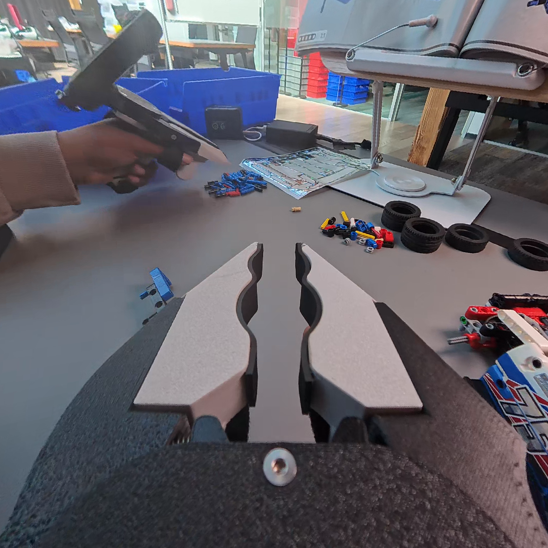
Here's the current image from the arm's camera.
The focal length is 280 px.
**distance from camera to the half-built car located at (547, 382)? Answer in a sentence.**
The half-built car located at (547, 382) lies at roughly 0.147 m from the camera.

**How far is the spot at pixel (234, 131) from me, looking through this camera? Answer in a sentence.**
The camera is separated from the spot at pixel (234, 131) by 0.607 m.

**The spot at pixel (497, 71) or the spot at pixel (345, 103): which one is nearer the camera? Answer in a sentence.**
Of the spot at pixel (497, 71) and the spot at pixel (345, 103), nearest the camera position is the spot at pixel (497, 71).

